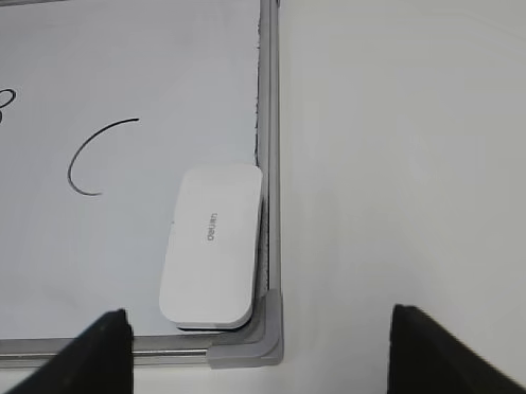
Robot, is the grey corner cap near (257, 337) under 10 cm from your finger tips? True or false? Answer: False
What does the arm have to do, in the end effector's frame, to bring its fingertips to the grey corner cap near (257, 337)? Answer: 0.2 cm to the right; 12.7 cm down; 18.1 cm forward
